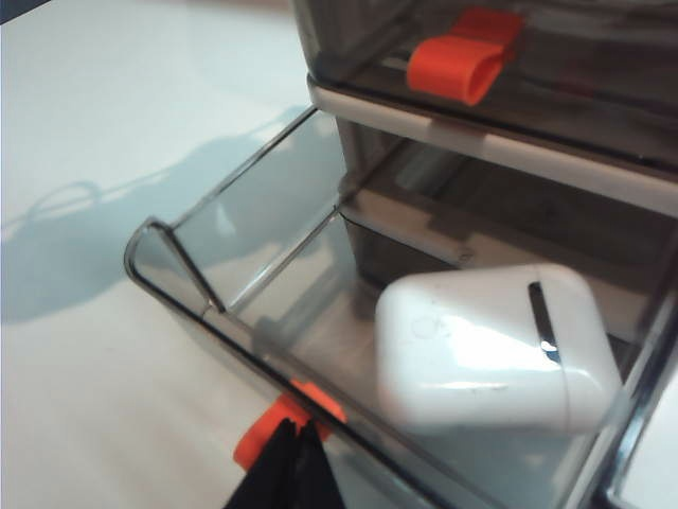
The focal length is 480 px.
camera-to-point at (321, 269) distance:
24.3 cm
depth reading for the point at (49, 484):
19.2 cm
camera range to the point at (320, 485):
7.8 cm
